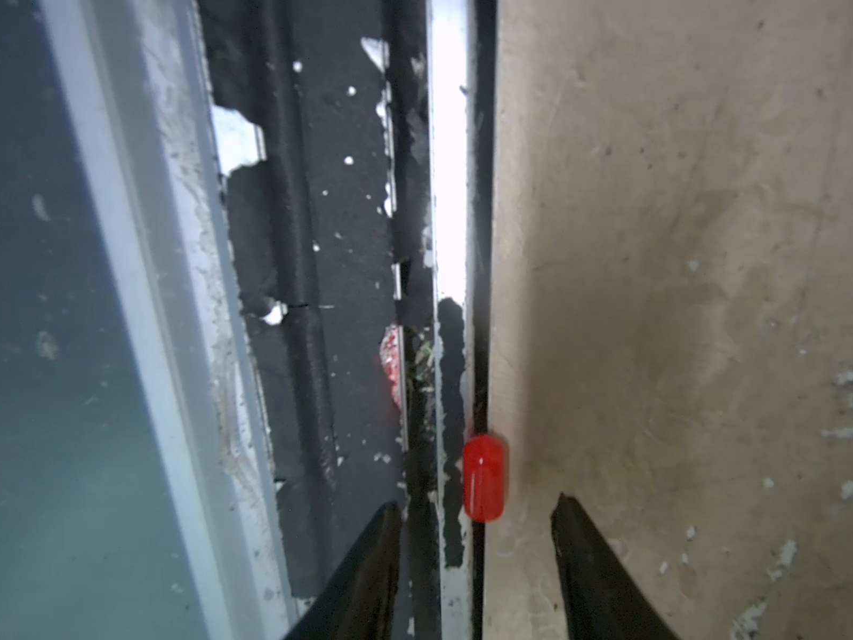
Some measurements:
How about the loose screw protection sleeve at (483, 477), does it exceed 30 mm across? Nope
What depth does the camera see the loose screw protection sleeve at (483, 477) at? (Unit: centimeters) About 10 cm
